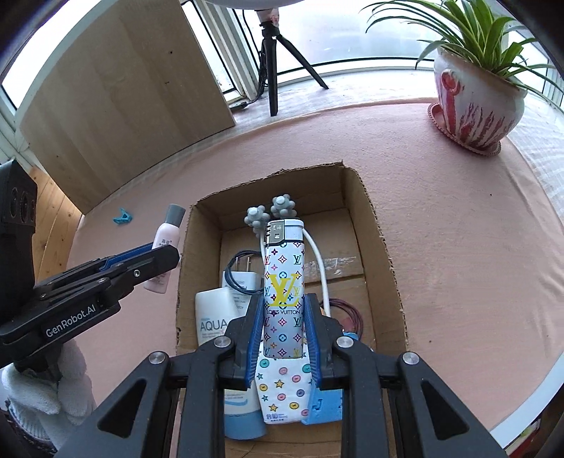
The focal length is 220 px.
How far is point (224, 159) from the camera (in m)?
0.336
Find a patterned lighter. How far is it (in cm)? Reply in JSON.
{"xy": [284, 236], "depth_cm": 12.7}
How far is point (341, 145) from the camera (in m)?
0.283
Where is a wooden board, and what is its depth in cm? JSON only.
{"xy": [126, 93], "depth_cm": 26.5}
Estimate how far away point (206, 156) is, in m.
0.355
